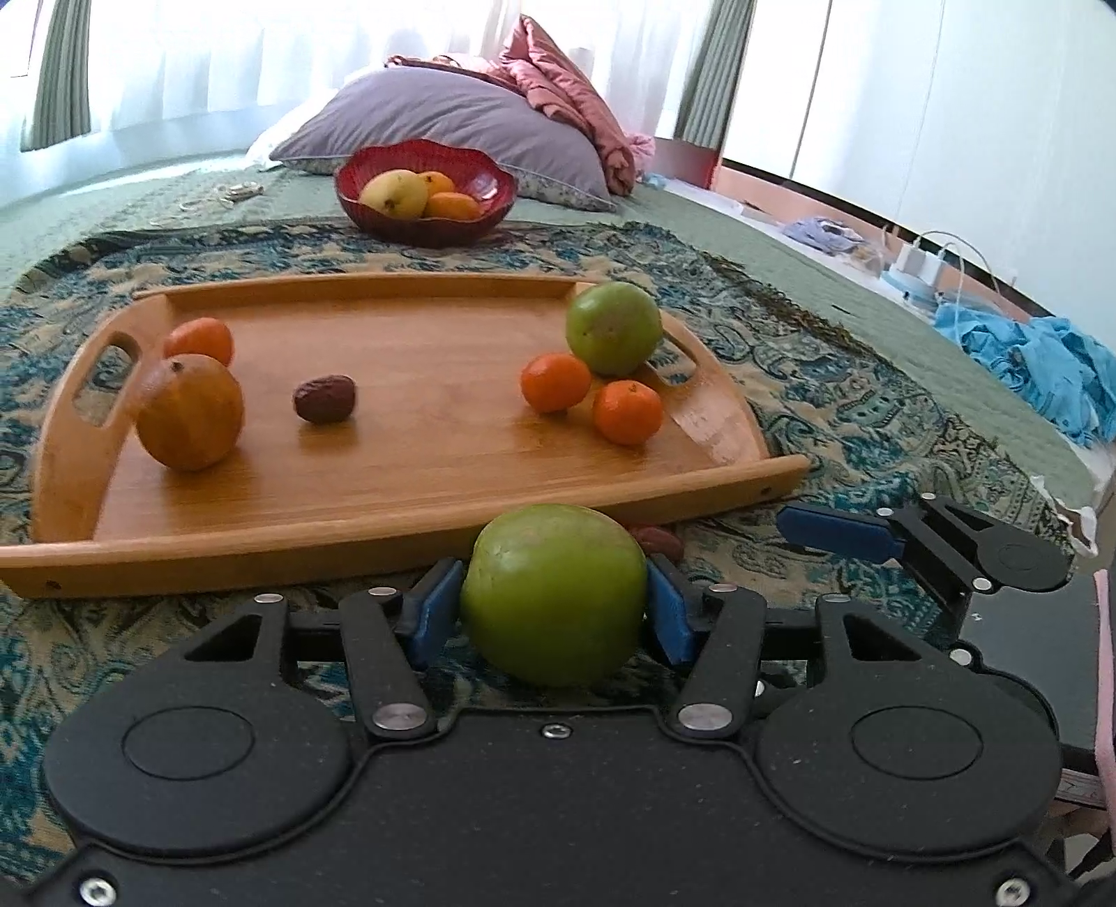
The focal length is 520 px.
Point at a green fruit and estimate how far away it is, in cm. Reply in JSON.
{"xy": [556, 580], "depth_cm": 12.4}
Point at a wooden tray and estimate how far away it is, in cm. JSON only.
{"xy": [439, 448], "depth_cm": 23.8}
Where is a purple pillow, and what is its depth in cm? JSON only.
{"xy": [389, 105], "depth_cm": 82.9}
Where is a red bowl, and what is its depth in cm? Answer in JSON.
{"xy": [474, 171], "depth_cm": 60.3}
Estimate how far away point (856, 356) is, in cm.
48.2
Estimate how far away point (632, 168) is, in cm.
103.2
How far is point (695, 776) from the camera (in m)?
0.049
